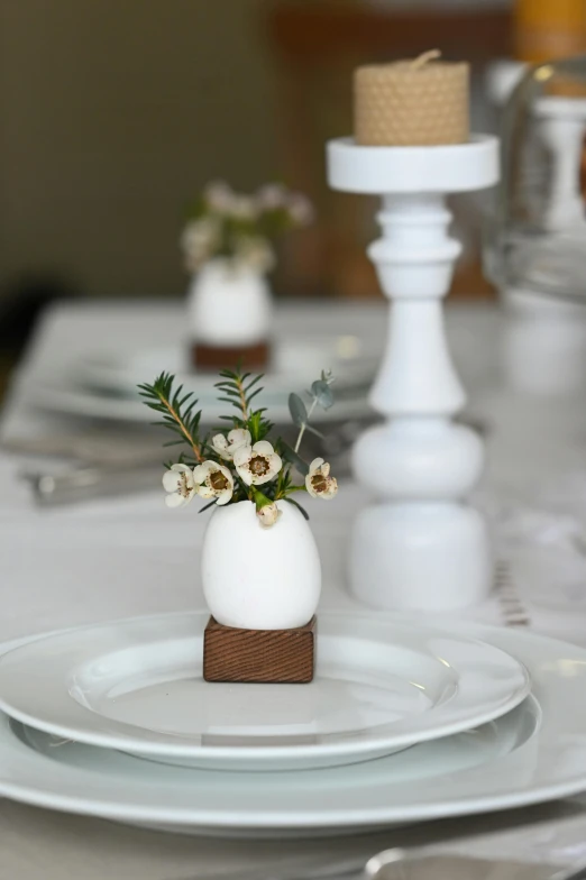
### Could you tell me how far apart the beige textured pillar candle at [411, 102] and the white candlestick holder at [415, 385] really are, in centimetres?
13.2

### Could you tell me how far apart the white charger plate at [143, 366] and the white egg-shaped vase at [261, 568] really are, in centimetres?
62.3

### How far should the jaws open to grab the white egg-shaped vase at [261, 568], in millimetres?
49

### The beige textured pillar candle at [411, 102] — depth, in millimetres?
1034

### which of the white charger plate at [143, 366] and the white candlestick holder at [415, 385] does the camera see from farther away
white charger plate

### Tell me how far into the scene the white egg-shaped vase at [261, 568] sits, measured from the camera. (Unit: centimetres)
88.3

